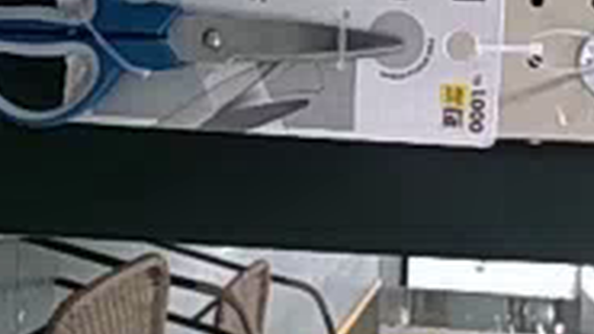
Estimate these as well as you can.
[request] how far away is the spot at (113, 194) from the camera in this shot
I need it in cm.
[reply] Approx. 41.1 centimeters.
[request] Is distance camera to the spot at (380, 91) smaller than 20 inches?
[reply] Yes.
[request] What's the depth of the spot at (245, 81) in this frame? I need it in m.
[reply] Approx. 0.287 meters.
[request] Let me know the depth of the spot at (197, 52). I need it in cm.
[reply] Approx. 28.2 centimeters.
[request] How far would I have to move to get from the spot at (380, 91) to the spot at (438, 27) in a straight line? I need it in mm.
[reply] Approx. 35 millimeters.
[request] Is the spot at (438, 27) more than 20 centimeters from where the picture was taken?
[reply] Yes.
